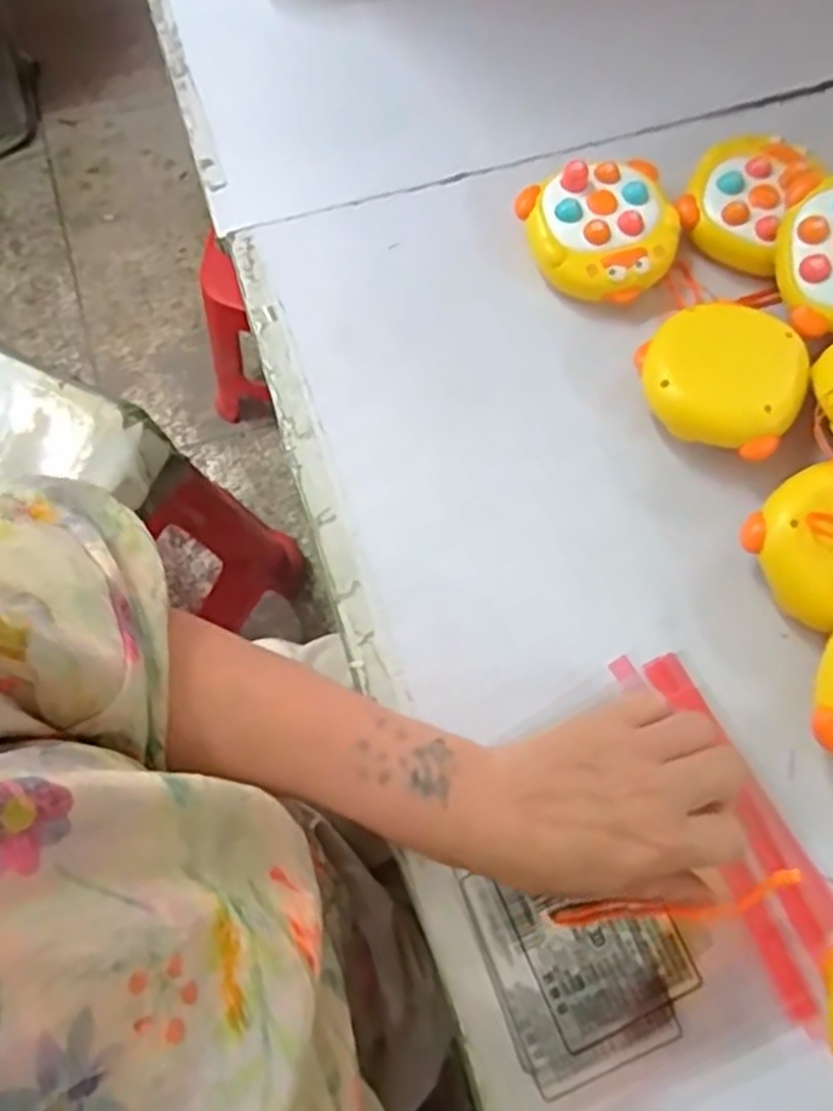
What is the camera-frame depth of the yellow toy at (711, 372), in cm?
42.8
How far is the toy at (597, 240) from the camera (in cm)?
45.3
